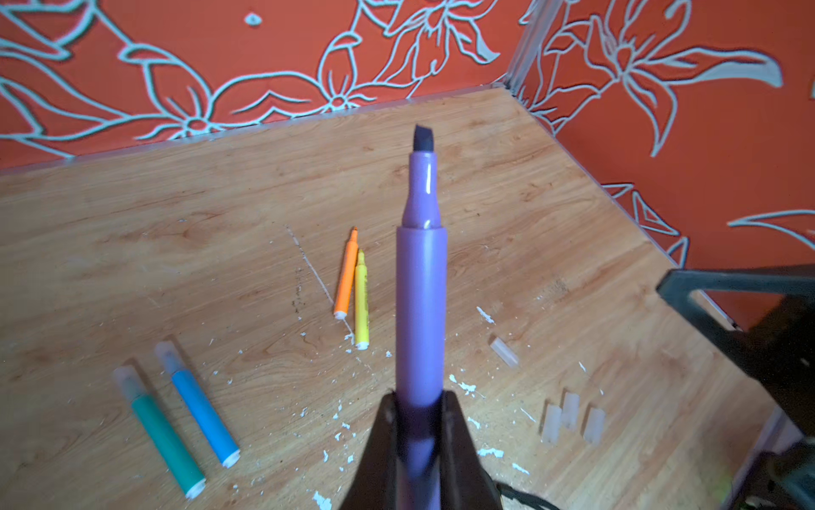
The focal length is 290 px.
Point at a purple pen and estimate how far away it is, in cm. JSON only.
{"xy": [421, 309], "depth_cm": 8.0}
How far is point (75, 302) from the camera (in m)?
0.30
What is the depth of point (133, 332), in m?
0.30
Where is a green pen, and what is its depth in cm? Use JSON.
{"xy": [162, 436], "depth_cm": 25.5}
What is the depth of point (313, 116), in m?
0.54
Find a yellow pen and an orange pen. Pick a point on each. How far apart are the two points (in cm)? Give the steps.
Yellow pen: pixel (361, 300), depth ≈ 34.8 cm
Orange pen: pixel (347, 273), depth ≈ 36.3 cm
Difference across the image ≈ 3.7 cm
Depth difference = 36.3 − 34.8 = 1.5 cm
Total distance = √(difference across the image² + depth difference²) = √(3.7² + 1.5²) = 4.0 cm
